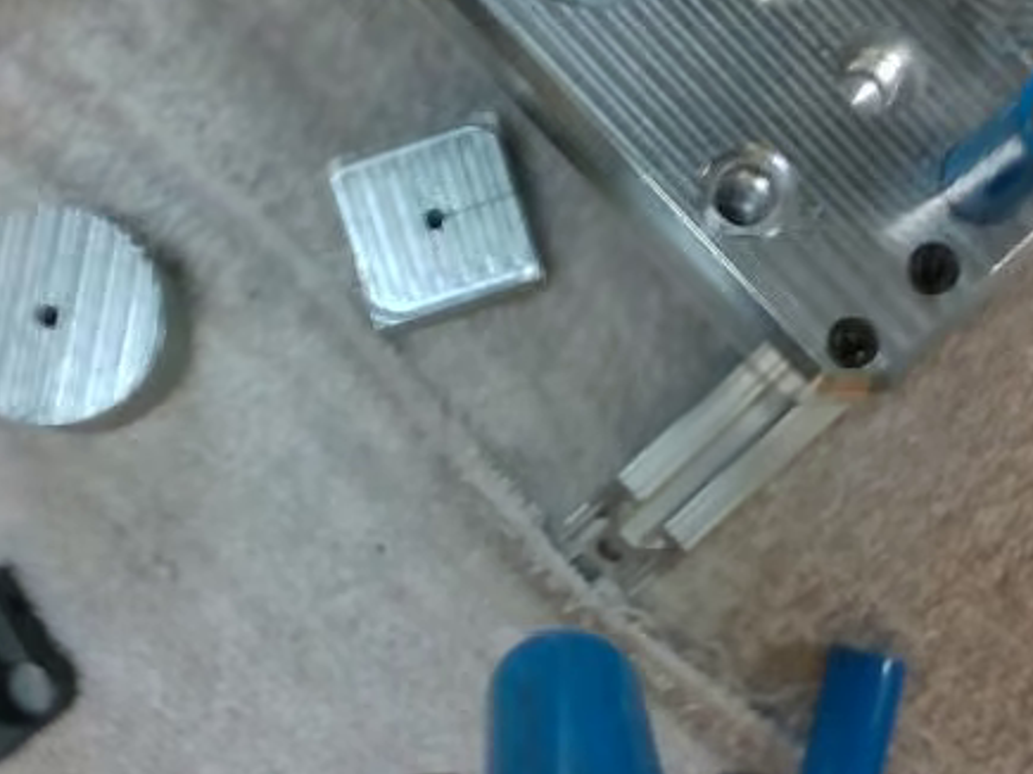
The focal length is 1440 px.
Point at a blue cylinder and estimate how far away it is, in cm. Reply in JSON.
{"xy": [860, 687], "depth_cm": 33.4}
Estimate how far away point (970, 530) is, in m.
0.350
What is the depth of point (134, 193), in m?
0.352
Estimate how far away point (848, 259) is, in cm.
29.4
